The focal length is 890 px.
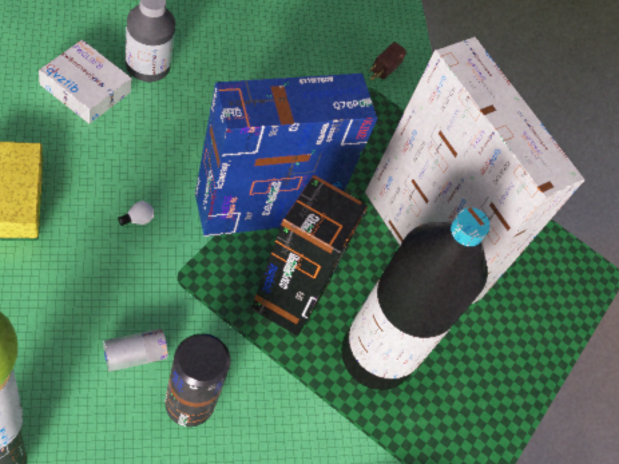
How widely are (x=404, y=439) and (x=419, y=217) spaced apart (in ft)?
0.83

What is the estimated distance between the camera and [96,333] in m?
0.97

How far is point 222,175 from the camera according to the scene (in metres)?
0.94

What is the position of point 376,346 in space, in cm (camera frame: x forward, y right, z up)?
(92.5, 7.0, -11.9)

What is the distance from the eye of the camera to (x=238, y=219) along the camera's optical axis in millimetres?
1039

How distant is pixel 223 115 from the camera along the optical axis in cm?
87.6

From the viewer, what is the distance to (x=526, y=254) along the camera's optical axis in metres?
1.14

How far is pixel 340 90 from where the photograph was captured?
921 millimetres

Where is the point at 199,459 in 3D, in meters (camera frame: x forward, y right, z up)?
(0.932, -0.113, -0.234)

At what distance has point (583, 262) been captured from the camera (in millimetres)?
1151

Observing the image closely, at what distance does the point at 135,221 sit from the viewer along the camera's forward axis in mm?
1032

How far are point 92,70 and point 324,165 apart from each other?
1.097 ft

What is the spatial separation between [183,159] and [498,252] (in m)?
0.41

